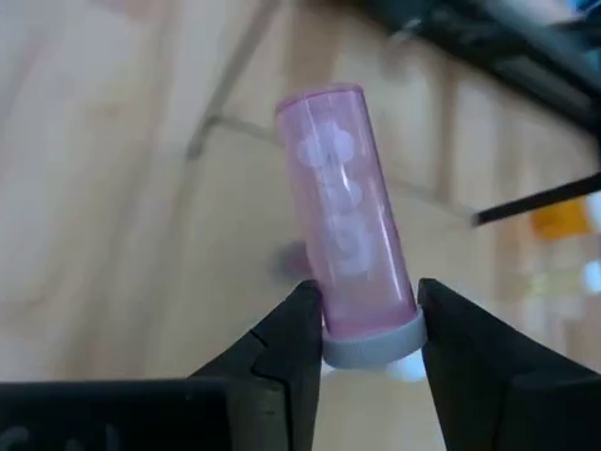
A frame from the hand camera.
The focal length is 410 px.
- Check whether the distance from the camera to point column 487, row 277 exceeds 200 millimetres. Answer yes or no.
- Yes
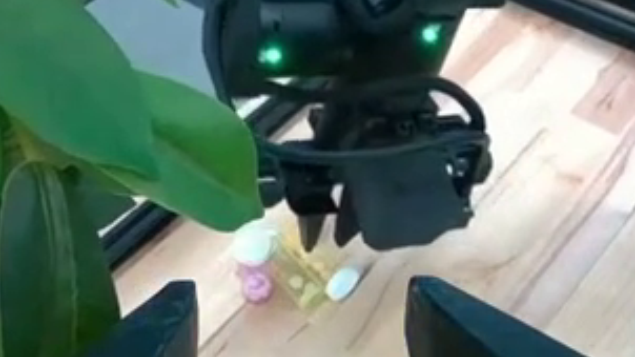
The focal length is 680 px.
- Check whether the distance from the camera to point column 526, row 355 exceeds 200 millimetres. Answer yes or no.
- No
